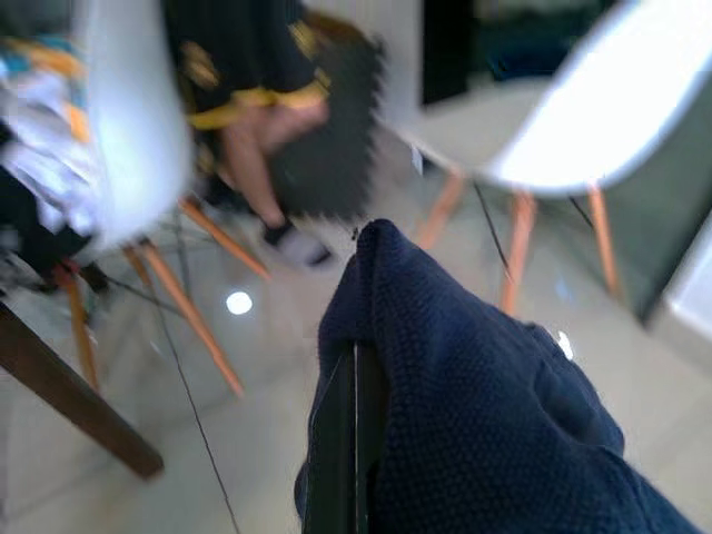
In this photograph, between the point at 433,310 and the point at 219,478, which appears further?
the point at 219,478

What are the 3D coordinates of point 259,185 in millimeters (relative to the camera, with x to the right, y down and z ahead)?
(-231, -178, 1086)

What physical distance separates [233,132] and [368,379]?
3.207 ft

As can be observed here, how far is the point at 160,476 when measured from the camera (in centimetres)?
89.9

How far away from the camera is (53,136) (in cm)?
63.3

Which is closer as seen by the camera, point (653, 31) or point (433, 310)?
point (433, 310)

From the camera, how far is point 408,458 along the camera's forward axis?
6.6 cm

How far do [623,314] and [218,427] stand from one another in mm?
944

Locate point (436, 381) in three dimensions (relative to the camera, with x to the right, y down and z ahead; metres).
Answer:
(0.013, 0.020, 0.074)

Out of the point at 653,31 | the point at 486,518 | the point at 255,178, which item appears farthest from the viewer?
the point at 255,178

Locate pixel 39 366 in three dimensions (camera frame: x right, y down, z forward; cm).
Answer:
(-43.1, 14.6, 61.6)

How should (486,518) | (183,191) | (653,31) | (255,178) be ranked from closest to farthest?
(486,518), (653,31), (183,191), (255,178)

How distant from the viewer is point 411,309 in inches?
3.23

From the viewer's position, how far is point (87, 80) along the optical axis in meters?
0.557

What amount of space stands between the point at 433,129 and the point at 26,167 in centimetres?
74.5

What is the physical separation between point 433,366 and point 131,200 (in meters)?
0.703

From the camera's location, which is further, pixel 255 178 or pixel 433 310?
pixel 255 178

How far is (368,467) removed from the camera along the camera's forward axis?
0.220ft

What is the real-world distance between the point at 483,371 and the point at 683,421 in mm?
1042

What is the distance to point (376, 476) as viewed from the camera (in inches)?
2.59

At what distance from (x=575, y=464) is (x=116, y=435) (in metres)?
0.870

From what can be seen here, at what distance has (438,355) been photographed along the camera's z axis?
3.05 inches

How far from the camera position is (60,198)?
24.42 inches
